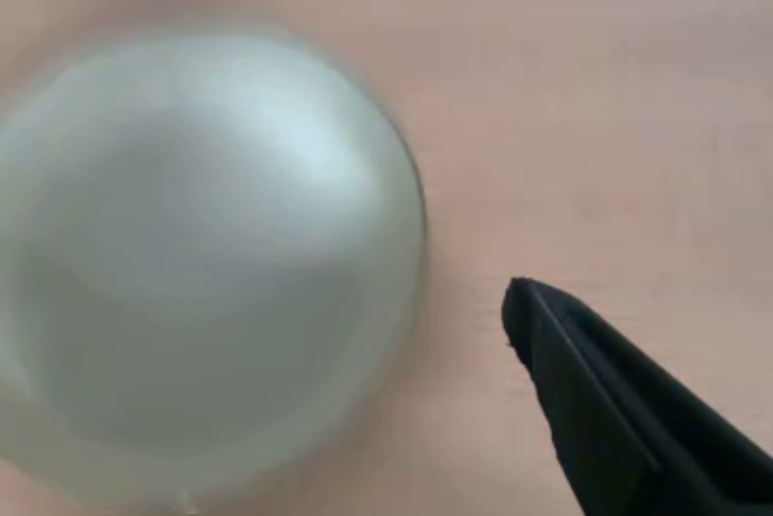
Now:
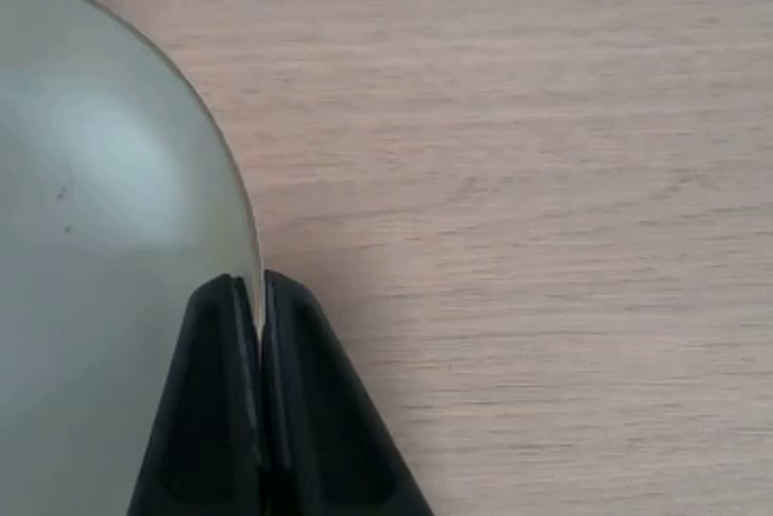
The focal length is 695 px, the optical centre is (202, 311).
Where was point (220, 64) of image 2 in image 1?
[416, 107]
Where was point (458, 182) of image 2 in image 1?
[601, 201]
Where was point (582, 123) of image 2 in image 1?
[716, 163]
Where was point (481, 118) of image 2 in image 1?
[626, 155]
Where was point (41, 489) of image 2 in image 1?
[257, 386]
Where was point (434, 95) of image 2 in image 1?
[588, 136]
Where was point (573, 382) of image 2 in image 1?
[686, 358]
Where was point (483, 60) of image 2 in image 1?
[632, 111]
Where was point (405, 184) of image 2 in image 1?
[556, 200]
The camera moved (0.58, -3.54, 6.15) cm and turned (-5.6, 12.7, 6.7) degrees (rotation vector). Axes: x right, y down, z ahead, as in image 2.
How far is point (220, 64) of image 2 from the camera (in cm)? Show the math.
In image 1: (416, 107)
Lens distortion: small
Without the rotation = (416, 107) rotated by (5.6, -12.7, -6.7) degrees = (232, 25)
Disparity in y = 25 - 64 = -39 px
Pixels from centre = 25 - 311 = -286 px
Depth = (focal length * move down - pixels from centre * move ahead) / disparity = (695 * (-3.54) - (-286) * 6.15) / (-39) = (-2460.3 - (-1758.9)) / (-39) = -701.4 / (-39) = 18.0 cm
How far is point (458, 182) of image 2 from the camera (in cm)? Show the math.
In image 1: (601, 201)
Lens distortion: small
Without the rotation = (601, 201) rotated by (5.6, -12.7, -6.7) degrees = (405, 109)
Disparity in y = 109 - 182 = -73 px
Pixels from centre = 109 - 311 = -202 px
Depth = (focal length * move down - pixels from centre * move ahead) / disparity = (695 * (-3.54) - (-202) * 6.15) / (-73) = (-2460.3 - (-1242.3)) / (-73) = -1218 / (-73) = 16.7 cm
